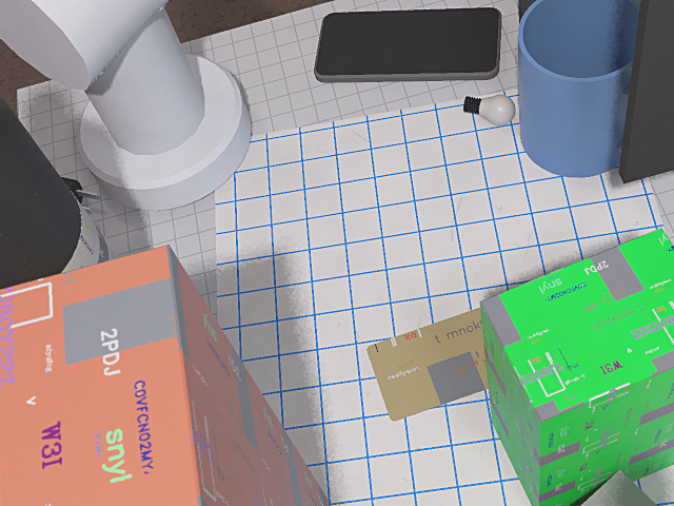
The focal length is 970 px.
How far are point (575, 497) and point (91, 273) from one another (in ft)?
1.06

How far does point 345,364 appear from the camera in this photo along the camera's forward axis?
2.032 ft

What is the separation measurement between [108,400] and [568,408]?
8.11 inches

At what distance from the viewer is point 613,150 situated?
2.098 ft

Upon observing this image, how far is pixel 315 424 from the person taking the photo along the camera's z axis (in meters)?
0.60

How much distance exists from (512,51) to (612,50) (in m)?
0.10

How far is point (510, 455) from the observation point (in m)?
0.56

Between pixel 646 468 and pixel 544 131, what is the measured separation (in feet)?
0.73

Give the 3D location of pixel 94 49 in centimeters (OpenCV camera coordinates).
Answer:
(-14.0, -11.7, 55.9)

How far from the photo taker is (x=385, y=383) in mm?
607

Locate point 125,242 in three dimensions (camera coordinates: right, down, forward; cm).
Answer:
(-15.3, -0.7, 70.1)

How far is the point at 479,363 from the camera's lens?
0.60 m

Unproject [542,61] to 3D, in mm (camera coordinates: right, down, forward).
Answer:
(141, -131, 662)

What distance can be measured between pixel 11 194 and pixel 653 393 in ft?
1.01

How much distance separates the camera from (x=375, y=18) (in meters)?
0.76

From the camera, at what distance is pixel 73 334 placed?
0.31m

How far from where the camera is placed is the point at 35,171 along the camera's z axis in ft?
1.54

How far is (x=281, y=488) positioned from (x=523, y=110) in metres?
0.33
